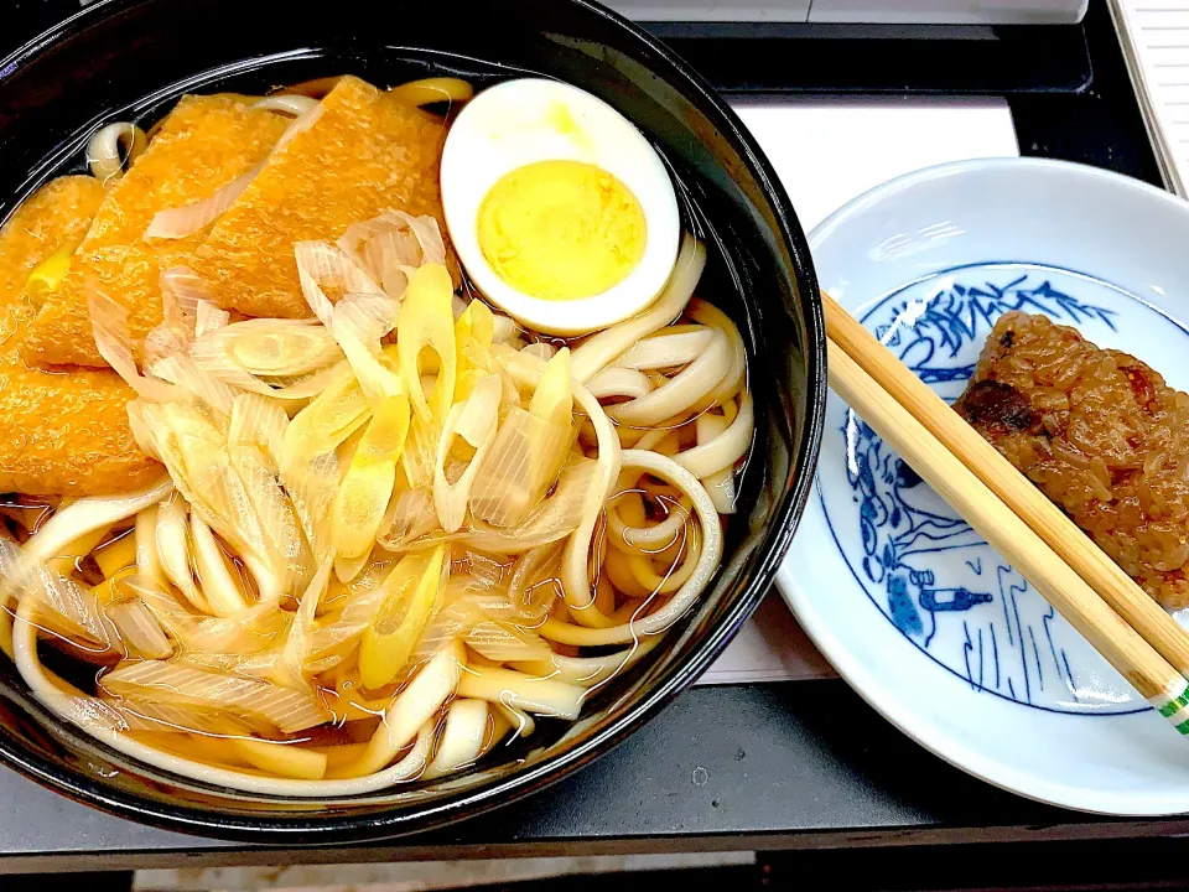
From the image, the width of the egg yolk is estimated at 2.8 centimeters.
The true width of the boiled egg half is 4.5 centimeters.
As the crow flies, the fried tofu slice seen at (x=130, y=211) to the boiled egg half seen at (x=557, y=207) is 8.2 centimeters.
